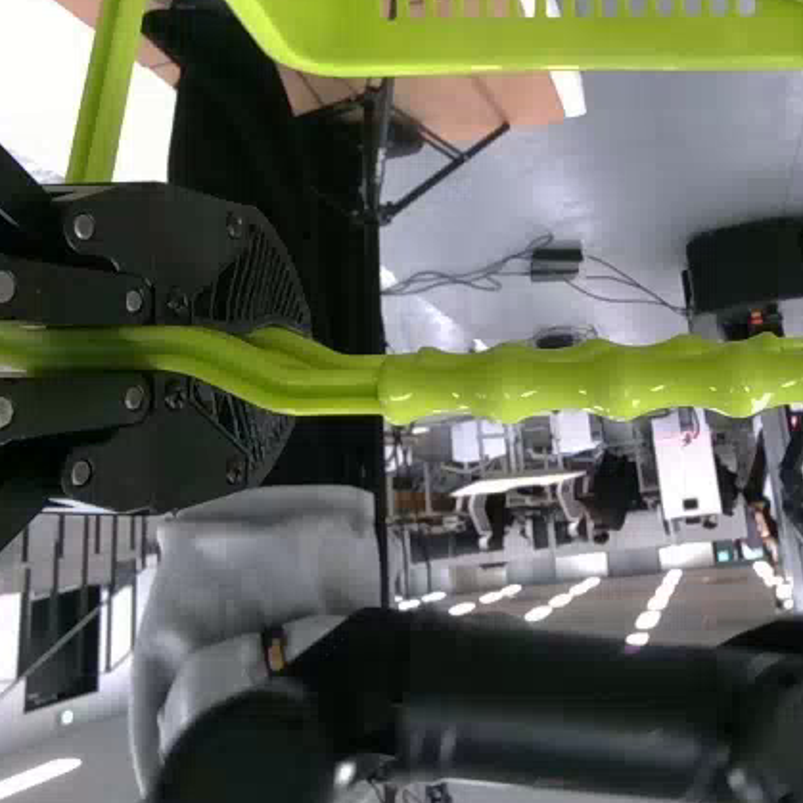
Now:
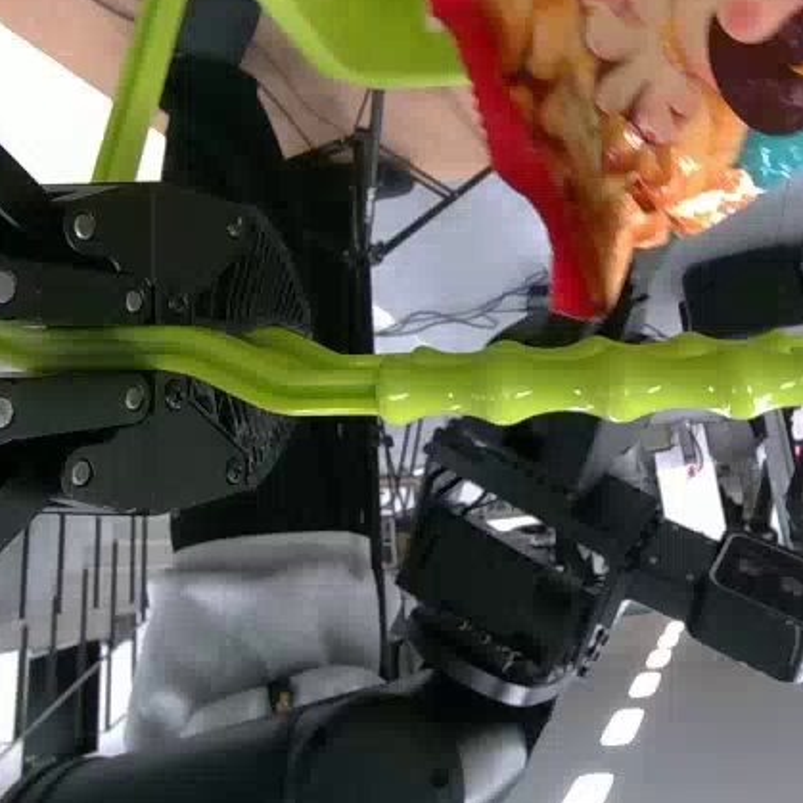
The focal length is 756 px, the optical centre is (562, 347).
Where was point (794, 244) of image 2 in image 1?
[800, 216]
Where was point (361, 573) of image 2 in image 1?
[362, 528]
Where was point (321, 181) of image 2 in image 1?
[330, 139]
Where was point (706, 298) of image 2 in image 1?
[708, 268]
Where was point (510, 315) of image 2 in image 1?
[513, 278]
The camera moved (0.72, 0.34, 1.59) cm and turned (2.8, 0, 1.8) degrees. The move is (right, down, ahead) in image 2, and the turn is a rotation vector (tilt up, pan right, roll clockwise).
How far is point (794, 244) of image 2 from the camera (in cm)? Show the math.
Match in image 1: (800, 216)
Lens distortion: small
Without the rotation = (800, 216) rotated by (-2.8, 0, -1.8) degrees = (795, 246)
Disparity in y = 246 − 244 = 2 px, too small to triangulate
Depth ≈ 267.7 cm
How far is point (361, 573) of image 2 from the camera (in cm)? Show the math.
Match in image 1: (362, 528)
Lens distortion: small
Without the rotation = (362, 528) rotated by (-2.8, 0, -1.8) degrees = (366, 574)
Disparity in x = 366 − 361 = 5 px, too small to triangulate
Depth ≈ 122.6 cm
